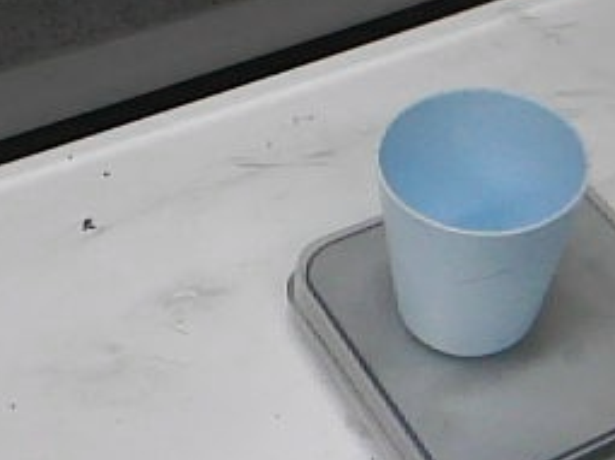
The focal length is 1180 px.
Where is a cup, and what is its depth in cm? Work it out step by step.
Pixel: (481, 169)
Edges: (482, 90), (482, 355)
Size in pixels = 355 − 90 = 265 px
Actual size ≈ 10.0 cm
Depth = focal length × actual size ÷ size in pixels = 1180 × 10.0 ÷ 265 = 44.5 cm
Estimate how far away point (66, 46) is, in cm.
55.9
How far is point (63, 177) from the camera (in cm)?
58.4
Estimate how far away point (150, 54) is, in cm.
59.4
